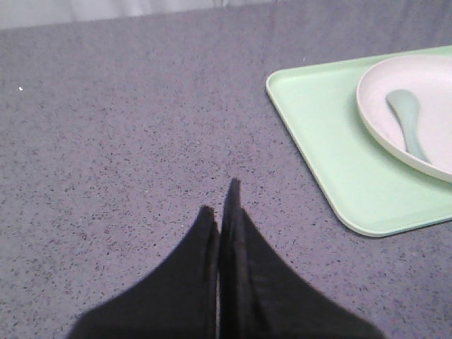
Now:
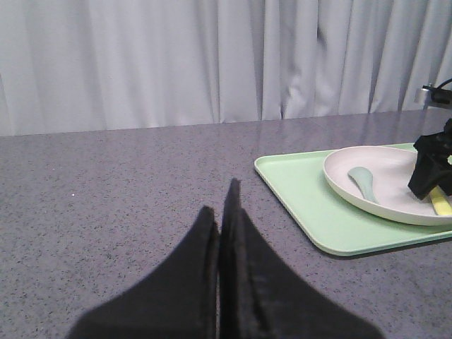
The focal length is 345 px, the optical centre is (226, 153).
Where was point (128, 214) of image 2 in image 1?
[106, 167]
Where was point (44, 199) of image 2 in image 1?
[2, 142]
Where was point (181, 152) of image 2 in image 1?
[172, 61]
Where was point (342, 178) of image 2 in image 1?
[379, 106]
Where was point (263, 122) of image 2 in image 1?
[279, 5]
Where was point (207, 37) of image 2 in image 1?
out of view
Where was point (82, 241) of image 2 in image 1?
[50, 213]
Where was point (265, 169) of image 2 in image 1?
[280, 92]
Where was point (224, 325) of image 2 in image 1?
on the gripper
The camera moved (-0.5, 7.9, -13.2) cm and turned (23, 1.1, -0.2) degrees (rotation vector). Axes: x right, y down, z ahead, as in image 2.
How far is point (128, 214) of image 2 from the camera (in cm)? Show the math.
Match in image 1: (106, 167)
Lens distortion: small
Corrected for the turn = (106, 167) rotated by (-23, -1.1, 0.2) degrees = (85, 316)
Disparity in y = 316 − 214 = 102 px
Pixels from centre = 316 − 153 = 163 px
Depth = (focal length × move down − pixels from centre × move ahead) / disparity = (345 × 7.9 − 163 × (-13.2)) / 102 = (2725.5 − (-2151.6)) / 102 = 4877.1 / 102 = 47.8 cm
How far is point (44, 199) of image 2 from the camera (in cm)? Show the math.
Match in image 1: (2, 142)
Lens distortion: small
Corrected for the turn = (2, 142) rotated by (-23, -1.1, 0.2) degrees = (-24, 287)
Disparity in y = 287 − 199 = 88 px
Pixels from centre = 287 − 153 = 134 px
Depth = (focal length × move down − pixels from centre × move ahead) / disparity = (345 × 7.9 − 134 × (-13.2)) / 88 = (2725.5 − (-1768.8)) / 88 = 4494.3 / 88 = 51.1 cm
